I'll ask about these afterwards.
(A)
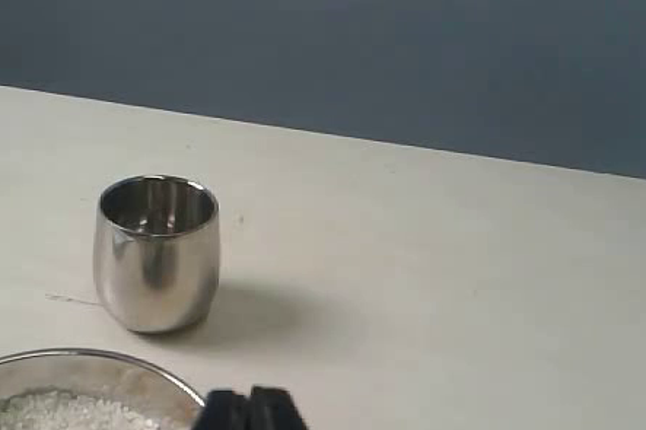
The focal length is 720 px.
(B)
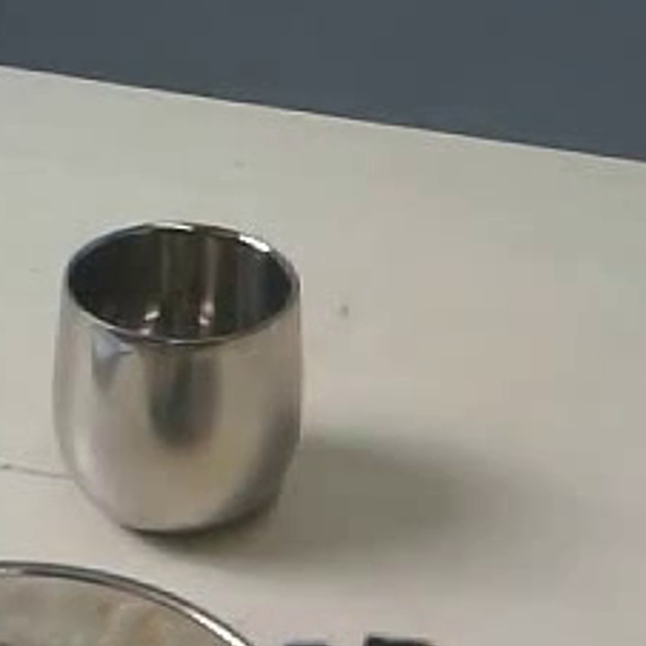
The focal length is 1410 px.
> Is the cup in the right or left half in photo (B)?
left
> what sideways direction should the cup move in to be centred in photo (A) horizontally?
right
